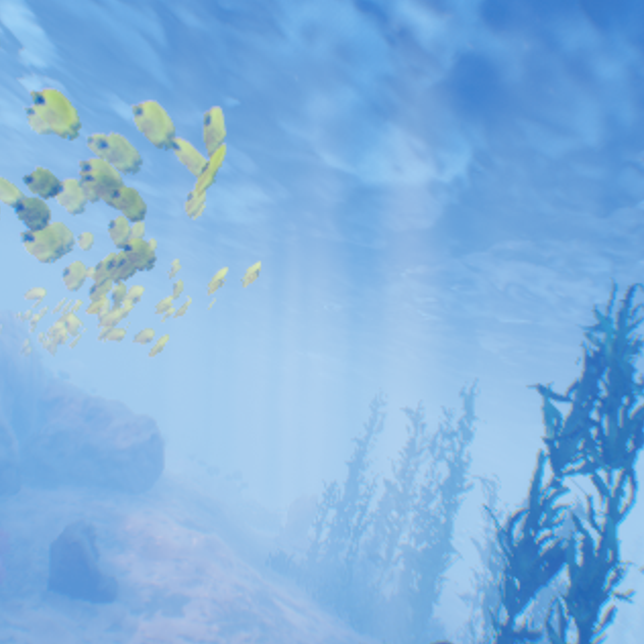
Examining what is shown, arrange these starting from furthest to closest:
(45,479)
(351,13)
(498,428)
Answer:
(498,428) > (45,479) > (351,13)

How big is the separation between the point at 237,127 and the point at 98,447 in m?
12.5

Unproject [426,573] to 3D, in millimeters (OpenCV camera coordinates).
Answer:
(2842, 6936, 19417)

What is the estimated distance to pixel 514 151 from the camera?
53.8 ft

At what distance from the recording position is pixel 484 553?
24.3 meters

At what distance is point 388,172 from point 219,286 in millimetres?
24652

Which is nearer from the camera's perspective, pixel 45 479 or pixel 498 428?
pixel 45 479

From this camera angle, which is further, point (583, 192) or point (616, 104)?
point (583, 192)

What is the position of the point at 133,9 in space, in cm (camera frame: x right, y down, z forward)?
(-482, -800, 1557)

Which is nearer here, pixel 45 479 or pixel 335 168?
pixel 335 168

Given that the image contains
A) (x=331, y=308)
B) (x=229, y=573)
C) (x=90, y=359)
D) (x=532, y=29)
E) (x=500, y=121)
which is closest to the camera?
(x=532, y=29)

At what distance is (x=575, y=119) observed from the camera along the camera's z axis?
14.4 meters

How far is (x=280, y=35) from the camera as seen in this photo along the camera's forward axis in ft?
48.5

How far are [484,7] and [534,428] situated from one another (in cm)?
4308

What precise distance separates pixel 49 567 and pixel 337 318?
24421mm

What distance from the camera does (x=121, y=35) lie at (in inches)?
668

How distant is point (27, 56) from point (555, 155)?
16458 millimetres

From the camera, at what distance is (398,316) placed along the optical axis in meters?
34.6

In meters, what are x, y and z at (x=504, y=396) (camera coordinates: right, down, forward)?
(11.57, 4.54, 43.93)

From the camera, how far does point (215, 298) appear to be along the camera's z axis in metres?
46.8

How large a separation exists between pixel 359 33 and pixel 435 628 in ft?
64.6

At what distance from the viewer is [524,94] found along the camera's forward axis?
557 inches

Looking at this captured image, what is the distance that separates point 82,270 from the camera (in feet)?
37.9
